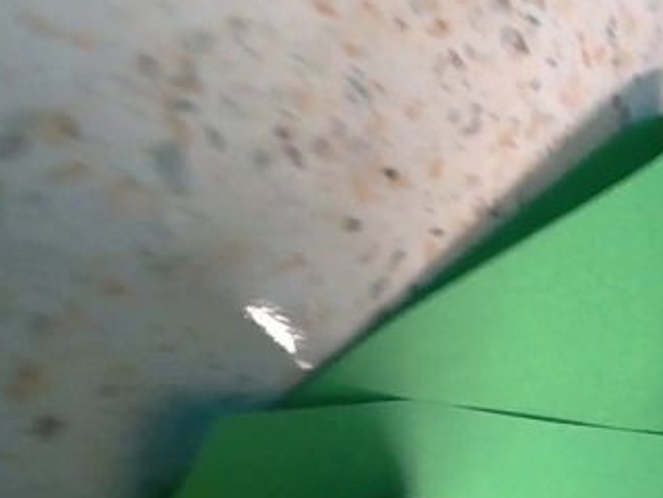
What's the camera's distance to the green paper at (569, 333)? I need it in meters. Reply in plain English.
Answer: In this image, the depth of the green paper at (569, 333) is roughly 0.10 meters.
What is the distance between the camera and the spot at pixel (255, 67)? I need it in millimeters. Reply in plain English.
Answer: From the viewpoint of this photo, the spot at pixel (255, 67) is 66 millimeters away.
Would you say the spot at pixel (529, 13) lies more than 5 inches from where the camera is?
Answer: No.
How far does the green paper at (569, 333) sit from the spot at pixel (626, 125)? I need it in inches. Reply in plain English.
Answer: From the spot at pixel (626, 125) to the green paper at (569, 333) it is 1 inch.
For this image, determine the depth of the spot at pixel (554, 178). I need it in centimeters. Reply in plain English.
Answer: The spot at pixel (554, 178) is at a depth of 9 centimeters.
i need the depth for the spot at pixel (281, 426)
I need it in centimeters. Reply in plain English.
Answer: The distance between the lens and the spot at pixel (281, 426) is 8 centimeters.
